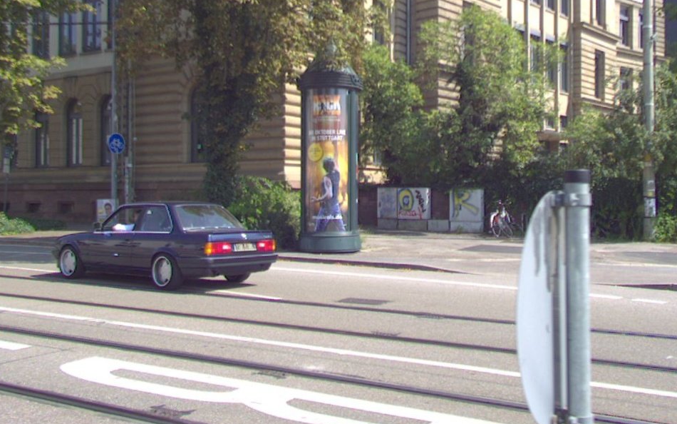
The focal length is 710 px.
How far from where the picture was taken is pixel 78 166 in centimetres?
3204

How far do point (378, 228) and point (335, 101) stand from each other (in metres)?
9.32

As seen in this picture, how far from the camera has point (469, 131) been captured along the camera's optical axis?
23322mm

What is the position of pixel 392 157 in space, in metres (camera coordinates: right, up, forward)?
(2.00, 1.96, 26.09)

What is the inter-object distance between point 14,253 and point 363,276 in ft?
36.3

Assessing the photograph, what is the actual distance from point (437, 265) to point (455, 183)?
10.4 metres

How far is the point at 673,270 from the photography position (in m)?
14.5

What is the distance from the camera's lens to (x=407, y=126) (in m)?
25.5

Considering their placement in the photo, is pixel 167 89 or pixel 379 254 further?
pixel 167 89

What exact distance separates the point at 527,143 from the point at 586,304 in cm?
1408

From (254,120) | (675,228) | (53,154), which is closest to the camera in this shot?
(254,120)

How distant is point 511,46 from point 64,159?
20.0 m

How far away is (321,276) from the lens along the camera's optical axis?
13.6 meters

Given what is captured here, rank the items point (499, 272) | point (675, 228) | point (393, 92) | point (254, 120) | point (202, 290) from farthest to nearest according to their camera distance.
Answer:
point (393, 92), point (675, 228), point (254, 120), point (499, 272), point (202, 290)

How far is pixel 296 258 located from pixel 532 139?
14748mm

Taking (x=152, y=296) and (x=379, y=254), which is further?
(x=379, y=254)

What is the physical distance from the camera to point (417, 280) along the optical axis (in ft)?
42.0

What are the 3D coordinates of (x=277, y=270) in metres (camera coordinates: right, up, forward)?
(-0.89, -0.83, 10.64)

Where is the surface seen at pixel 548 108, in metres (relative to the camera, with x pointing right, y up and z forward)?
(7.31, 3.51, 24.26)

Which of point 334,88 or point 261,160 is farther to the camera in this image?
point 261,160

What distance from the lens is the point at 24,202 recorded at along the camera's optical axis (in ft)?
108

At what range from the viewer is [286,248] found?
426 inches

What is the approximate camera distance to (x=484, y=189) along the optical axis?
2424 cm
